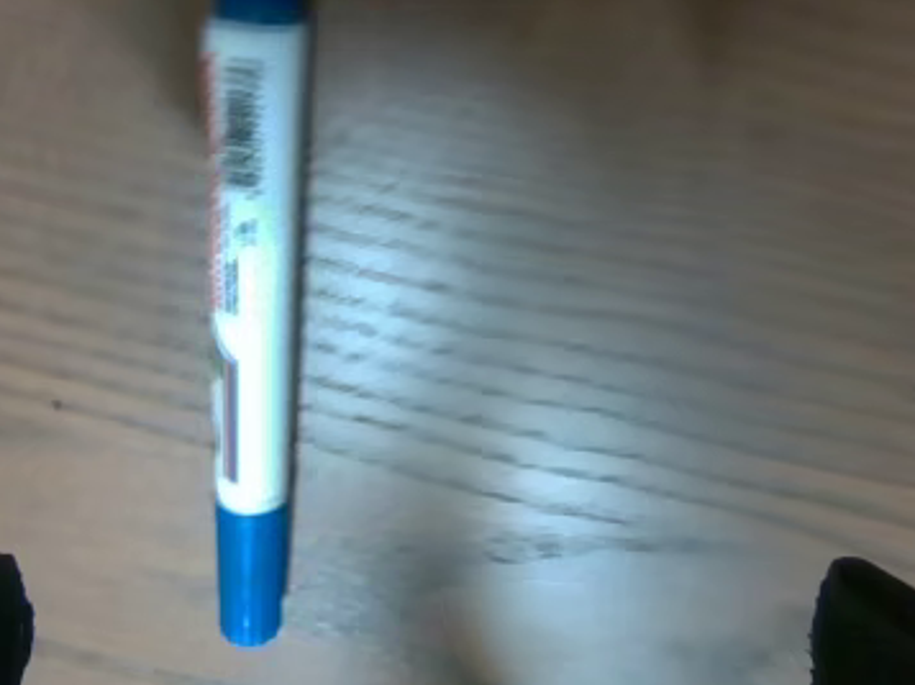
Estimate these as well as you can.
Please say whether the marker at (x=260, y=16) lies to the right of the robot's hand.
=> Nope
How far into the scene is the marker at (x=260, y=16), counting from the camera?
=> About 12.5 centimeters.
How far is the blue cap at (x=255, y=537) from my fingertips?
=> 7.8 centimeters.
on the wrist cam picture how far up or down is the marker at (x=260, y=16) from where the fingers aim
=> Approximately 5.7 centimeters up.
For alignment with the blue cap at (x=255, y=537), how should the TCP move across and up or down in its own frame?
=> It's 3.0 centimeters left and 4.2 centimeters down in the gripper's frame.
